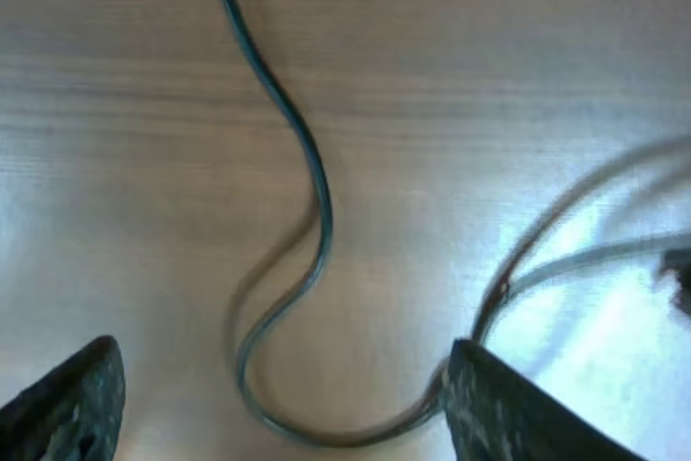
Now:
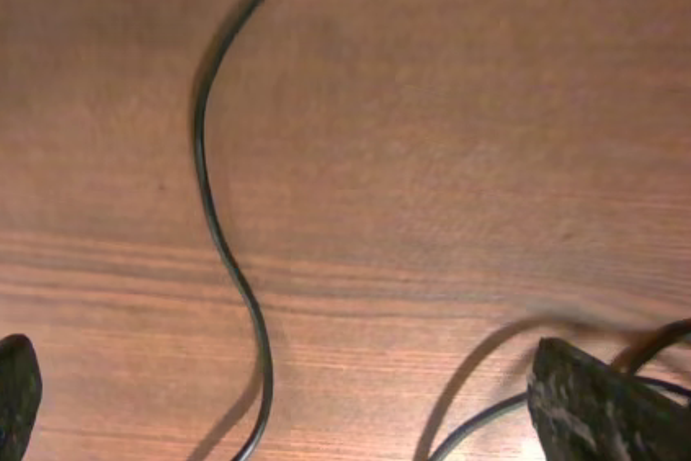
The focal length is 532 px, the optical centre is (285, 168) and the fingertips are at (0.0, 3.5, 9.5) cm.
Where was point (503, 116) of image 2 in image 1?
out of view
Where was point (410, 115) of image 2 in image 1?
out of view
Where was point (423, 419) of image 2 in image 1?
[511, 242]
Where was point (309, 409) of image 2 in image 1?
[375, 235]
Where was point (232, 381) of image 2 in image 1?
[284, 208]
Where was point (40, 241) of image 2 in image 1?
[29, 63]
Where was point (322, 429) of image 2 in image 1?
[390, 253]
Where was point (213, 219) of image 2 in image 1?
[243, 33]
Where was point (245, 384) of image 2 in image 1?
[299, 211]
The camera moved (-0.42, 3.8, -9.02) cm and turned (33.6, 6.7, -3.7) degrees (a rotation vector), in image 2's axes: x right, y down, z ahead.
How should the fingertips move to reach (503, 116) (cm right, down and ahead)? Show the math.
Match in image 1: out of view, so can't triangulate
Depth by eye ≈ 29.8 cm
Right of the camera = (x - centre x) × depth / focal length = (503 - 285) × 29.8 / 532 = 12.2 cm
Down from the camera = (y - centre y) × depth / focal length = (116 - 168) × 29.8 / 532 = -2.9 cm
From the fingertips = (right, down, depth) - fingertips = (12.2, -2.9, 29.8) - (0.0, 3.5, 9.5) = (12.2, -6.4, 20.3) cm
Would the fingertips close on that exact spot? no
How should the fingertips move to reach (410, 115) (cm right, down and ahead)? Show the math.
Match in image 1: out of view, so can't triangulate
Depth by eye ≈ 30.1 cm
Right of the camera = (x - centre x) × depth / focal length = (410 - 285) × 30.1 / 532 = 7.1 cm
Down from the camera = (y - centre y) × depth / focal length = (115 - 168) × 30.1 / 532 = -3.0 cm
From the fingertips = (right, down, depth) - fingertips = (7.1, -3.0, 30.1) - (0.0, 3.5, 9.5) = (7.1, -6.5, 20.6) cm
Would the fingertips close on that exact spot? no
